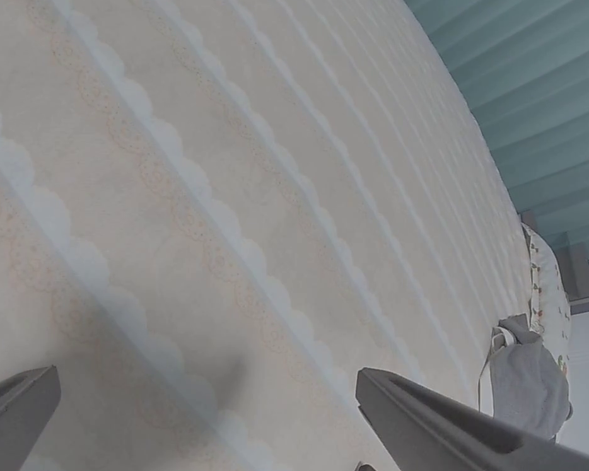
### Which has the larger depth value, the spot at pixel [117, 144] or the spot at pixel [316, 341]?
the spot at pixel [316, 341]

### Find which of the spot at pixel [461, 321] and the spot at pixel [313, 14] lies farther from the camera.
the spot at pixel [461, 321]

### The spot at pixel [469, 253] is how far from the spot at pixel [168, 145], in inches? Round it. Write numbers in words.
twenty-one inches

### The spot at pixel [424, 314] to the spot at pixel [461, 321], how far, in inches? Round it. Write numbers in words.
five inches

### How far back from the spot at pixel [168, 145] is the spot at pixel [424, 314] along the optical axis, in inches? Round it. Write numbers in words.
seven inches

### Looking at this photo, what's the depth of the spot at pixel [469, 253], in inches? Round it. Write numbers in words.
twenty-one inches

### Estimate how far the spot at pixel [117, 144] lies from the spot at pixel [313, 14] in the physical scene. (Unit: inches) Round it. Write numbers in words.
thirteen inches

